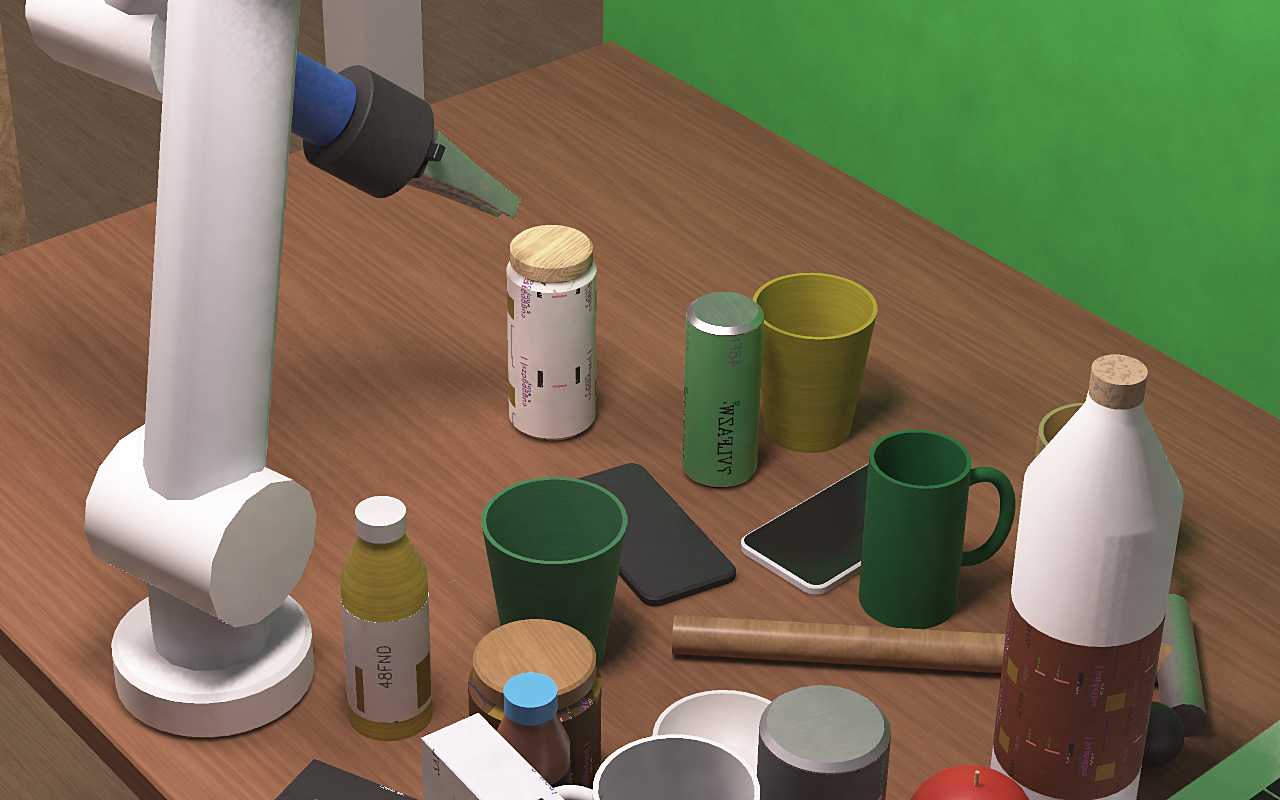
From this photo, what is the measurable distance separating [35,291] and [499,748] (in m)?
0.84

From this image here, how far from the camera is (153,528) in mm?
1592

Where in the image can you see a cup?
(813,358)

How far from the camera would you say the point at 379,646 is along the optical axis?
161.1 centimetres

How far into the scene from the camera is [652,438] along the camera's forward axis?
1.93m

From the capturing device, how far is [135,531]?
1600mm

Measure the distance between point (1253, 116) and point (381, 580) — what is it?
718 millimetres

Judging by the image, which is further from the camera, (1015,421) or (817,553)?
(1015,421)

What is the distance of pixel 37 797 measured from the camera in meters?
2.70

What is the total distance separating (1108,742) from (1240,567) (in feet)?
1.04

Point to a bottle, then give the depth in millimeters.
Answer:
(1089, 598), 1477 millimeters

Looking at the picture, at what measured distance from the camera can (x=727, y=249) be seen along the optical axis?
84.60 inches

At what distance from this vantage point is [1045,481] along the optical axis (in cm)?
147.0

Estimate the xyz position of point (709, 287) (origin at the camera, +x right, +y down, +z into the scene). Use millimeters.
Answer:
(54, -88, 2100)

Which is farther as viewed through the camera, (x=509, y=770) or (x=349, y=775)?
(x=349, y=775)

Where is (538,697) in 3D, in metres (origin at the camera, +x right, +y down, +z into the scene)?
(-0.056, 0.165, 1.488)

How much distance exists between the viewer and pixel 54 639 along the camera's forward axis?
5.678 feet

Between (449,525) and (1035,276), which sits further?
(1035,276)

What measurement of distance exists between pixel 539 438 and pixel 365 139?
318mm
